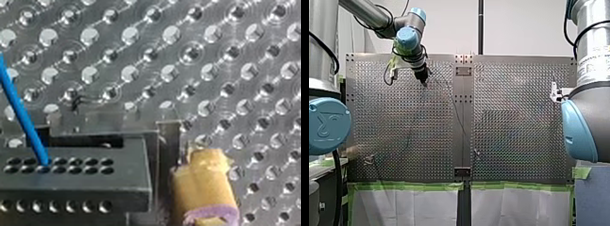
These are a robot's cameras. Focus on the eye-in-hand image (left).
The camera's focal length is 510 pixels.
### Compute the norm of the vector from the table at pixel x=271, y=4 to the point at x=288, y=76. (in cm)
4.0 cm

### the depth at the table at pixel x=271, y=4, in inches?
10.0 in

